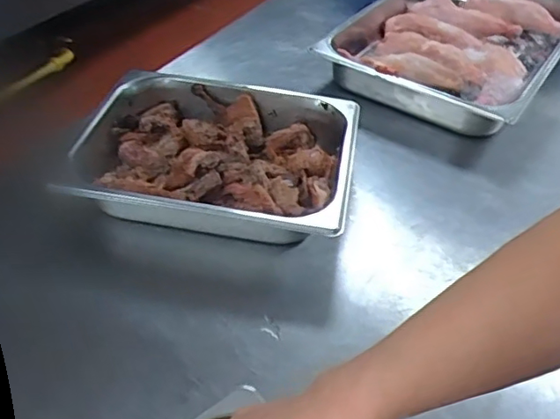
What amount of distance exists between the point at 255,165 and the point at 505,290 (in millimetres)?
389

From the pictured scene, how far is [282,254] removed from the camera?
0.642 meters

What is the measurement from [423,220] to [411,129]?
19.1 centimetres

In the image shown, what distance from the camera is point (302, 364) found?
0.540m

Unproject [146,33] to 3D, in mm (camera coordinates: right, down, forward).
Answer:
(-586, -775, 2526)

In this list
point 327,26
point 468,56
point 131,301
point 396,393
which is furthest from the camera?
point 327,26

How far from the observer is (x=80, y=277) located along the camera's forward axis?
626 mm

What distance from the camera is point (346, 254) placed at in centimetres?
64.2

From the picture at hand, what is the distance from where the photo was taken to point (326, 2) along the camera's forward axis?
1.151 m

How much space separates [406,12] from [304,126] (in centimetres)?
41.0

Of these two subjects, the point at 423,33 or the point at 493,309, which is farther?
the point at 423,33

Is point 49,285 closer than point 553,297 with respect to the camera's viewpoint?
No

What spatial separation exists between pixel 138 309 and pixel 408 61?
0.571 metres

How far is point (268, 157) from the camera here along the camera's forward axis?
0.746 metres

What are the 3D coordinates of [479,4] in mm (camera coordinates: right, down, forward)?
(359, -369, 1037)

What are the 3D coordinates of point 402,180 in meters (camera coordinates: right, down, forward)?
(0.161, -0.039, 0.753)

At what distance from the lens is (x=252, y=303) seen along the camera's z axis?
1.943ft

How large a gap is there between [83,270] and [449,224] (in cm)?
43.0

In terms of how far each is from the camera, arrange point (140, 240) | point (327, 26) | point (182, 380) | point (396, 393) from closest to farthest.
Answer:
point (396, 393), point (182, 380), point (140, 240), point (327, 26)

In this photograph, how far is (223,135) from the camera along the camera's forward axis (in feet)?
2.275

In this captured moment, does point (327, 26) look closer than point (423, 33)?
No

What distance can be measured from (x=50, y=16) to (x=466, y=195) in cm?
169.3

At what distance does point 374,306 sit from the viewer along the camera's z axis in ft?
1.945
